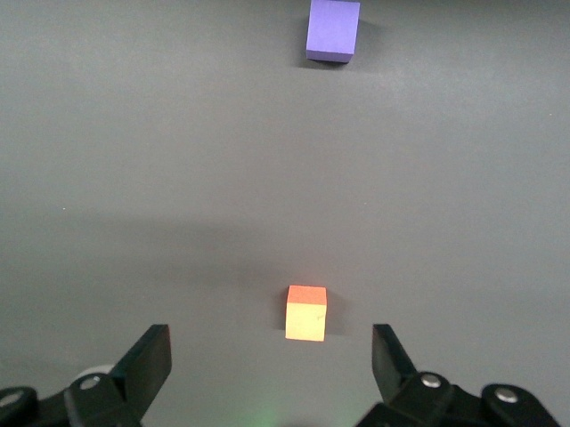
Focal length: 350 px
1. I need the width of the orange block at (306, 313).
Approx. 2.4 inches.
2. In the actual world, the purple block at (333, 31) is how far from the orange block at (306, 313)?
Approx. 15.5 inches.
